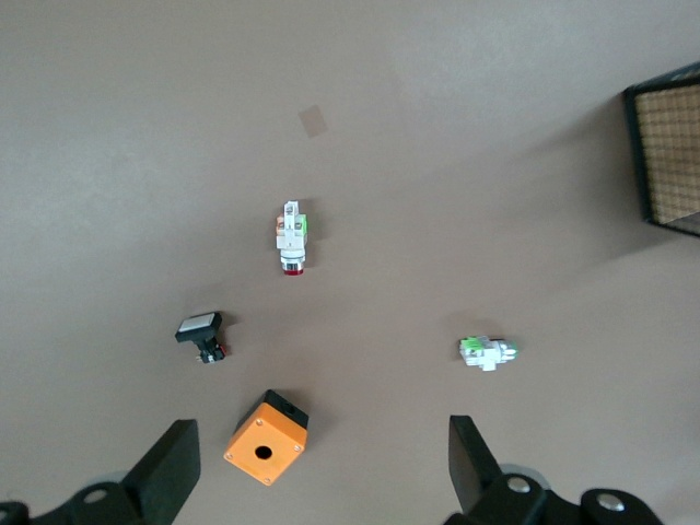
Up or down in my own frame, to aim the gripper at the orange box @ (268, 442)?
down

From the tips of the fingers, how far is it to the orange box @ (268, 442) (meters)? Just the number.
0.393

